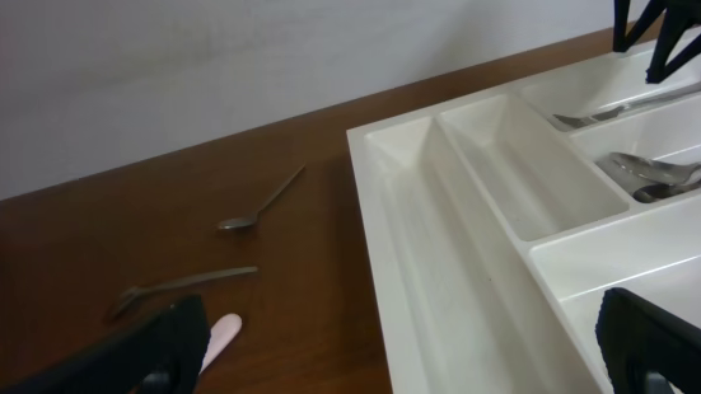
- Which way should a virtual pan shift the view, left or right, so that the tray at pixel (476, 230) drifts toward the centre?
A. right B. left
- A
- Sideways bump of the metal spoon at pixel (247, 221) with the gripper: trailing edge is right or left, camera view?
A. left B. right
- B
